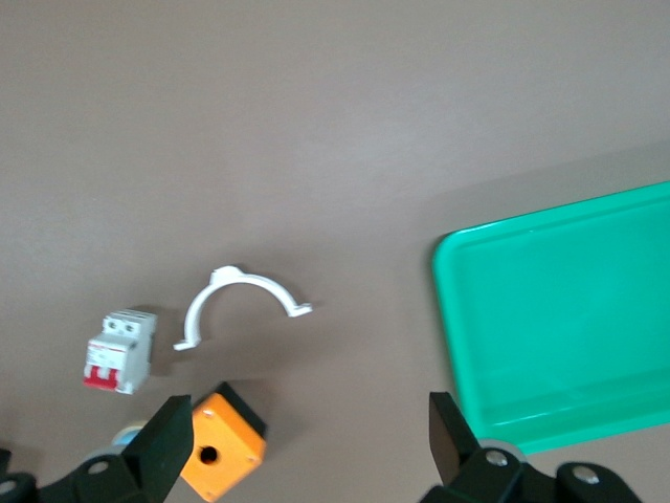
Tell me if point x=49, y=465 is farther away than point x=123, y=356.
Yes
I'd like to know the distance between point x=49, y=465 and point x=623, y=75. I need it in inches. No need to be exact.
Approximately 31 in.
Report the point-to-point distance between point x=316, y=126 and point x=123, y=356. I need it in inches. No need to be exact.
Approximately 12 in.
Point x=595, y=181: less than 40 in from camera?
Yes
